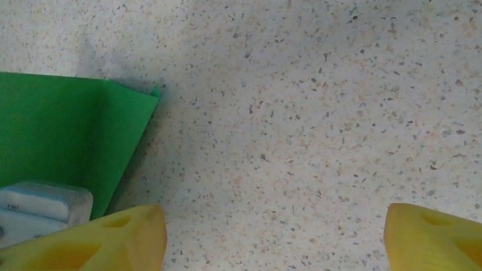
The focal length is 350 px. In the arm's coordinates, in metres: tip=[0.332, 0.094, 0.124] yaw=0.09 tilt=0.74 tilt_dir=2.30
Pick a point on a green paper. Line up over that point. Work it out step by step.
Green paper: at (67, 131)
Going straight down, the gripper lands at: (373, 174)
Offset right in the picture ≈ -0.218 m
Offset up in the picture ≈ 0.026 m
Picture right, in the arm's axes = (cos(yaw), sin(yaw)) = (cos(0.09), sin(0.09)) = (0.996, 0.090)
Picture up, in the arm's axes = (-sin(yaw), cos(yaw)) = (-0.090, 0.996)
Move = offset right × picture right + offset up × picture up = -0.218 × (0.996, 0.090) + 0.026 × (-0.090, 0.996) = (-0.219, 0.006) m
Goal = tip + move = (0.332, 0.094) + (-0.219, 0.006) = (0.113, 0.100) m
Length of the move = √((-0.219)² + 0.006²) = 0.219 m
Lined up already (within 0.02 m)? 0.219 ≥ 0.02, so no
